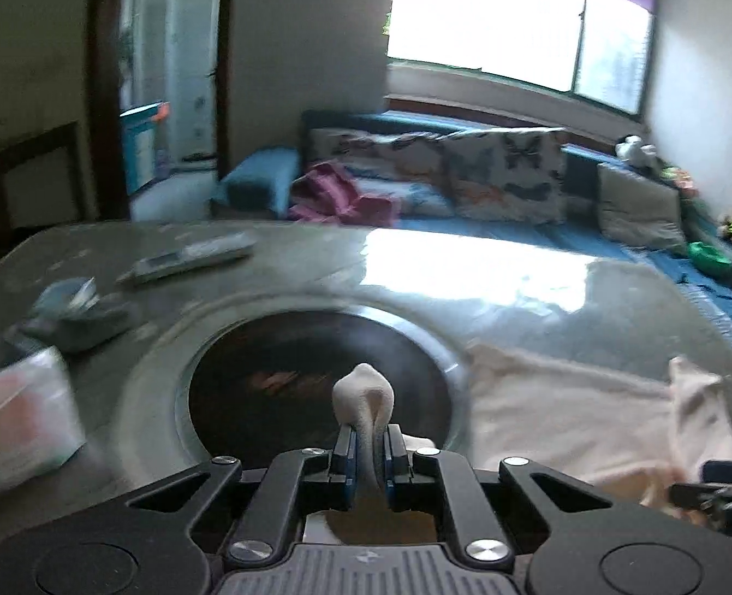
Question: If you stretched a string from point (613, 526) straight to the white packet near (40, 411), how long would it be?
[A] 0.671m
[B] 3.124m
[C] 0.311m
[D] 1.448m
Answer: C

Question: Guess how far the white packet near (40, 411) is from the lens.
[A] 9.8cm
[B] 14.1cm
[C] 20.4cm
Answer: C

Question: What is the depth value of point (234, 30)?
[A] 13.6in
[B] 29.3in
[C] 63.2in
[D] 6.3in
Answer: C

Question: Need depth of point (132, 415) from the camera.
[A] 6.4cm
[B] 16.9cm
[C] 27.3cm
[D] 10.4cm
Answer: C

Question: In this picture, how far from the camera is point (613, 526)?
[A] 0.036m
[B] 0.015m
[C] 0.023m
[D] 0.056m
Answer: D

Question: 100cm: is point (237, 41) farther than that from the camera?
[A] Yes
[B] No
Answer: A

